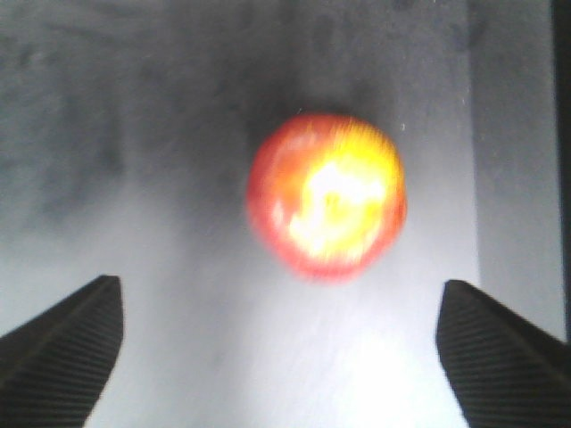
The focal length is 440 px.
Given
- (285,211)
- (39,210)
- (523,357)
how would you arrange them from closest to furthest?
1. (523,357)
2. (285,211)
3. (39,210)

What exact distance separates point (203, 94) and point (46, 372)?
0.688 ft

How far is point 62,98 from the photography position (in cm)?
27.8

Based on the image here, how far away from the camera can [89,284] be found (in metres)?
0.104

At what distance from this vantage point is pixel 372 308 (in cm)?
26.3

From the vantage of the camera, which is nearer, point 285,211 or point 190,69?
point 285,211

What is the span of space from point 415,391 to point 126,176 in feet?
0.712

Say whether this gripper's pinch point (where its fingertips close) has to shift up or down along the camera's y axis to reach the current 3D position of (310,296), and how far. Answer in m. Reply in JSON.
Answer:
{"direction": "down", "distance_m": 0.029}

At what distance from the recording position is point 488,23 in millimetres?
255

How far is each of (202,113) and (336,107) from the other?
82 mm

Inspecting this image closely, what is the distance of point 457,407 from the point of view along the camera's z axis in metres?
0.260

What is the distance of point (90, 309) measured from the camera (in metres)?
0.099

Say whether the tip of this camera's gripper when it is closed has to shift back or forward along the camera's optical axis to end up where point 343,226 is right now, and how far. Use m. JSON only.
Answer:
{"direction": "forward", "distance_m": 0.067}

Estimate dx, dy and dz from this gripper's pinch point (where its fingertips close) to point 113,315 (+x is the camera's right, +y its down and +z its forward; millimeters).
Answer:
(-43, 0, -8)

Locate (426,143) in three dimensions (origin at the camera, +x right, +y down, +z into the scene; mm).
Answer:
(83, -33, 259)

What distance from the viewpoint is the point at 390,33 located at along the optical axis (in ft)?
0.852

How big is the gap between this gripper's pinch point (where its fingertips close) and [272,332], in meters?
0.156

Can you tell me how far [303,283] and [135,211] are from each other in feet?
0.370

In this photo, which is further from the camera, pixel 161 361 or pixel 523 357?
pixel 161 361

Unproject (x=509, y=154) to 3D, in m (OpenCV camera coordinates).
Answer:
(0.130, -0.026, 0.255)

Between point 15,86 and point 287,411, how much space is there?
0.263 metres

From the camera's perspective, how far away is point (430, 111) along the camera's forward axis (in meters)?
0.258

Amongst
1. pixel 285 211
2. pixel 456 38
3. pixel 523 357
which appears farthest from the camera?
pixel 456 38

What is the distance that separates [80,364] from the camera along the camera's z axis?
97mm

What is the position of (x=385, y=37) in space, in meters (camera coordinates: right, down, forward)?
(0.060, -0.095, 0.260)

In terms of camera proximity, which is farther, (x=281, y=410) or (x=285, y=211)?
(x=281, y=410)

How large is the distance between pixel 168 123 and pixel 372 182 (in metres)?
0.143
